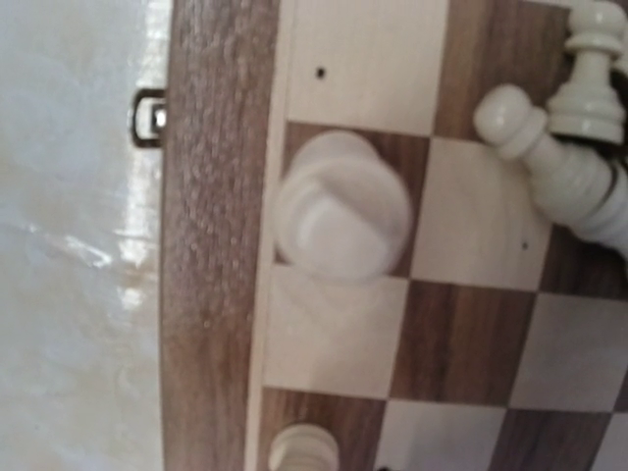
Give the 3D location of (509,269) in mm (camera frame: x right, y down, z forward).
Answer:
(44, 7, 105)

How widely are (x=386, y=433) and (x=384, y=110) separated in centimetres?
7.6

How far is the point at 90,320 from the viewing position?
14.1 centimetres

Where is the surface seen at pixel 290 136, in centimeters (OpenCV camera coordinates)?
(-0.4, -2.0, 10.1)

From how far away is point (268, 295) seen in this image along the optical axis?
0.361ft

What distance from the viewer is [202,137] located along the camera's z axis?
0.10m

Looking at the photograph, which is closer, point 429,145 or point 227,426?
point 429,145

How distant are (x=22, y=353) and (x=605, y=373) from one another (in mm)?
170

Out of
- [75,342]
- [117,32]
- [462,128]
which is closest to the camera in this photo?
[462,128]

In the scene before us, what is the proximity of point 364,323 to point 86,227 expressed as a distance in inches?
3.20

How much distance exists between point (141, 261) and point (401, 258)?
0.07 metres

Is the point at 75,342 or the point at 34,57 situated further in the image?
the point at 75,342

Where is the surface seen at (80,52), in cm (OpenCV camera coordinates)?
(-6.0, -4.9, 12.1)

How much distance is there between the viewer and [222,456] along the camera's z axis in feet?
0.40

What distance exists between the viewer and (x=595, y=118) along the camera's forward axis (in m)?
0.08

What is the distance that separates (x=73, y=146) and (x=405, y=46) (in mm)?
91

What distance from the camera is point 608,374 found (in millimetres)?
110

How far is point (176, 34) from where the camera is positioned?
0.319 feet

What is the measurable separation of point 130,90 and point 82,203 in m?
0.03

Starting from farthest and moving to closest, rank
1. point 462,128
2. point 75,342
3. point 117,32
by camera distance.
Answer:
point 75,342, point 117,32, point 462,128

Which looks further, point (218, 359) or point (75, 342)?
point (75, 342)

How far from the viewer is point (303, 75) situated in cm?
9.8

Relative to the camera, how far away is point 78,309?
0.14 m
